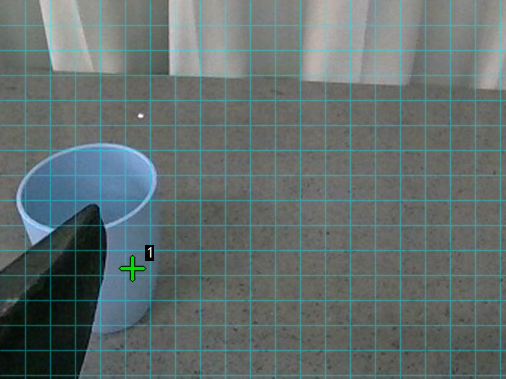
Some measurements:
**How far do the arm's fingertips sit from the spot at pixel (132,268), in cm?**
28.3

